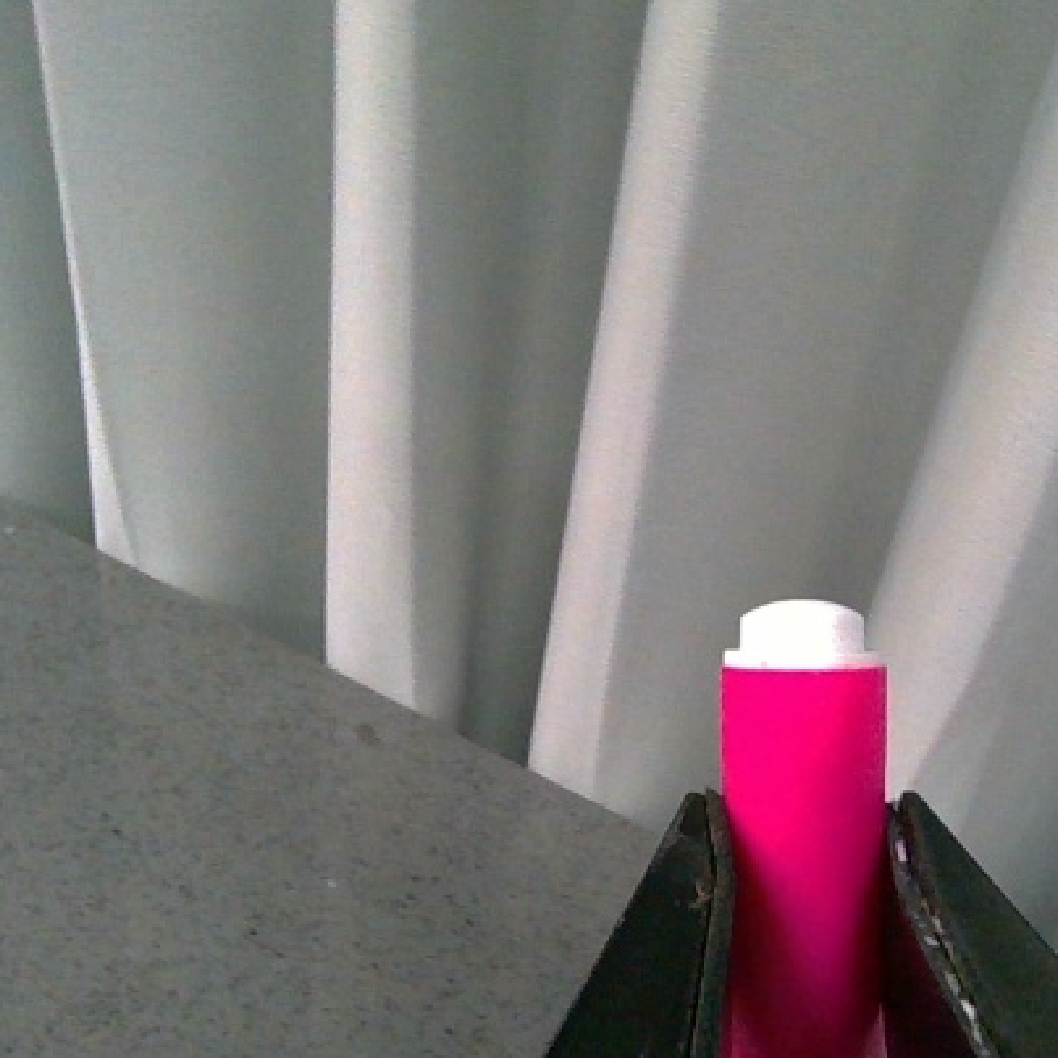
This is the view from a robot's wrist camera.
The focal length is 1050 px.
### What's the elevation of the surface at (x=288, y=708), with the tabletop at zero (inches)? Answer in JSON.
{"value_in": 0.0}

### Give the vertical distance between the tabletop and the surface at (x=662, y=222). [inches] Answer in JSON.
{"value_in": 10.0}

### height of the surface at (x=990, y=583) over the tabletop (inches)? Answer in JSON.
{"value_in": 6.8}

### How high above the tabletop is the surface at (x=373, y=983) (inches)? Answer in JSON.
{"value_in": 0.0}

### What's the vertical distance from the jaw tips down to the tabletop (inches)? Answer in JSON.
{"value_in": 9.9}

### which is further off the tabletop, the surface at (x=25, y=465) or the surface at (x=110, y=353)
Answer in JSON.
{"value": "surface at (x=110, y=353)"}

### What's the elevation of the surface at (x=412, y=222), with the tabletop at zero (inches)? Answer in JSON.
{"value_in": 9.0}

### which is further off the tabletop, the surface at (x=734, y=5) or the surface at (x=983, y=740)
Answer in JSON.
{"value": "surface at (x=734, y=5)"}

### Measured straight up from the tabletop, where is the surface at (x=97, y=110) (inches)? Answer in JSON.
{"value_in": 9.1}

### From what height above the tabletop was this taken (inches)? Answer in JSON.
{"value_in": 12.6}

